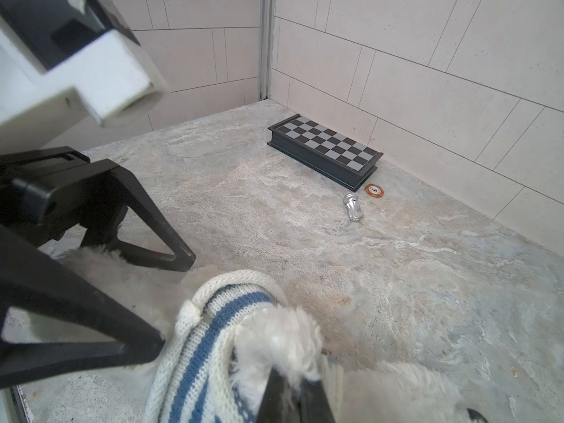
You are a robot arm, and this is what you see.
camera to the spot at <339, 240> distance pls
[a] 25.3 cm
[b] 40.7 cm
b
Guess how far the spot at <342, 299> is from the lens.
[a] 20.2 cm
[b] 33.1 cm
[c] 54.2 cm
b
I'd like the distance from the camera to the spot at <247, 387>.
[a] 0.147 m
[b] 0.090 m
b
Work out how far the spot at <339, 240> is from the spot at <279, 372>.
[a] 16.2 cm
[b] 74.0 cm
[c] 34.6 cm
c
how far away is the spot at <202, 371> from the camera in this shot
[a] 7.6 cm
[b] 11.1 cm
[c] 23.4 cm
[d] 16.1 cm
b
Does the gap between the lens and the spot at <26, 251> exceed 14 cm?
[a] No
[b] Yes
a
